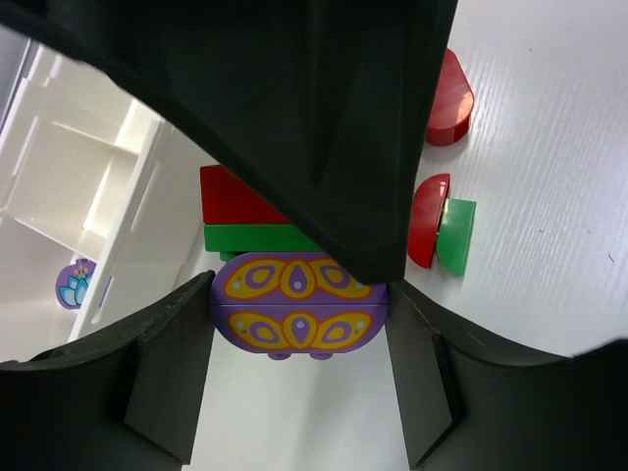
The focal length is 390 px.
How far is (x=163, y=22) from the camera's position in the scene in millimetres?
68

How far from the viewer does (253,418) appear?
30.0cm

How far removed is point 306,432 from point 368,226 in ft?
0.81

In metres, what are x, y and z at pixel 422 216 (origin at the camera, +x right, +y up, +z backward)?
(0.068, 0.013, -0.249)

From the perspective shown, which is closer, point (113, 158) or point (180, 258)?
point (180, 258)

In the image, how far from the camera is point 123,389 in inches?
2.98

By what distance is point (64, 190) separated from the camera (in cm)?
34.7

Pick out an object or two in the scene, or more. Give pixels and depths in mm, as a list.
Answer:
- purple brick [294, 299]: 133 mm
- red brick [234, 201]: 134 mm
- green brick [257, 238]: 135 mm

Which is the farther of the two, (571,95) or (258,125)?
(571,95)

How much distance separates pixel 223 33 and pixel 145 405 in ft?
0.26

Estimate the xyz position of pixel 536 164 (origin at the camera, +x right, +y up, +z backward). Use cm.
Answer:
(14.9, 4.9, -26.0)

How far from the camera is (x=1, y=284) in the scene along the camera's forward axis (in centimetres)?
32.5

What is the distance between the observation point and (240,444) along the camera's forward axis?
30.1 cm

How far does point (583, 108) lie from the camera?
0.837ft

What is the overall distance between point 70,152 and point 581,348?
42.4cm

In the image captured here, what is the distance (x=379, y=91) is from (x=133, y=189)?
21.3 cm

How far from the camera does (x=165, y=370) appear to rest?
96 millimetres

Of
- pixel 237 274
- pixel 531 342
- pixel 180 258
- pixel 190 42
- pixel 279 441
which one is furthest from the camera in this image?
pixel 180 258
